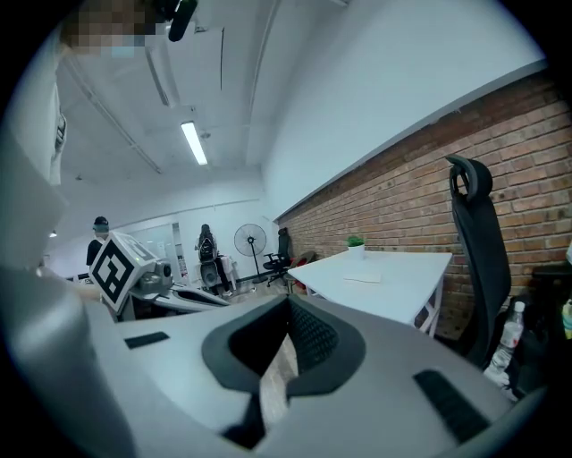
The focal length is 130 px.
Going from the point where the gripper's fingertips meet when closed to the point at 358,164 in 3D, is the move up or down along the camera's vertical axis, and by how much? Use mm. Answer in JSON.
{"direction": "up", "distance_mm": 565}

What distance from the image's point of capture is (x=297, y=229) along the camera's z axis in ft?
8.261

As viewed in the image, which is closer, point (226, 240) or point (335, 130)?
point (335, 130)

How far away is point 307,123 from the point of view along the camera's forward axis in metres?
1.311

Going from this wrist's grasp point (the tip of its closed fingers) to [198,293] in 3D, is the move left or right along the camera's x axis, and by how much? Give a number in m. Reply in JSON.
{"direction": "left", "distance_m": 0.141}

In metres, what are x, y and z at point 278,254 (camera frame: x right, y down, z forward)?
(-0.219, 0.573, 2.947)

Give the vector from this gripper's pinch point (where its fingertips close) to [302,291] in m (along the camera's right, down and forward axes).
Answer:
(0.254, 1.032, 2.103)

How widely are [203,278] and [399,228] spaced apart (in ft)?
9.665

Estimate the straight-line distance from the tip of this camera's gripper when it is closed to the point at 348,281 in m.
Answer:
0.539

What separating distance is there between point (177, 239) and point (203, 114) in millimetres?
3012

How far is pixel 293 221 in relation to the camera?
8.535 ft

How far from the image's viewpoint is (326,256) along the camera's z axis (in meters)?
1.738

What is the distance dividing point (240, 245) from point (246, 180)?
6.122 ft

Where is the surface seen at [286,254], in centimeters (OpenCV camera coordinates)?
(-4.0, 55.1, 283.6)

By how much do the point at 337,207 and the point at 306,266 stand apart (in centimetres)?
77.2

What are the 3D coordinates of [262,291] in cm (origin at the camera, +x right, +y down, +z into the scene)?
(-52.8, 127.1, 257.1)

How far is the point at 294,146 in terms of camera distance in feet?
5.629

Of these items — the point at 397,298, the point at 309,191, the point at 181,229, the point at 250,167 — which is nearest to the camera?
the point at 397,298

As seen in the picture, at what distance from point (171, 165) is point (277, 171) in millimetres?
3075

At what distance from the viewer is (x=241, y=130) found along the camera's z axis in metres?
2.380

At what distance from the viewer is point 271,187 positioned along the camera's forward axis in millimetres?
3097

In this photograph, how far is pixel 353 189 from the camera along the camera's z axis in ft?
3.743

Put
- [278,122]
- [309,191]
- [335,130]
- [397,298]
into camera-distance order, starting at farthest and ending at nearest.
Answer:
[278,122] > [309,191] > [335,130] > [397,298]

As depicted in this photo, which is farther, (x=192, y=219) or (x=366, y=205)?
(x=192, y=219)

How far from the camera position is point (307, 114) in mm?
1279

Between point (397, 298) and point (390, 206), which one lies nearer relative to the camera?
point (397, 298)

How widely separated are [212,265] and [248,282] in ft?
3.789
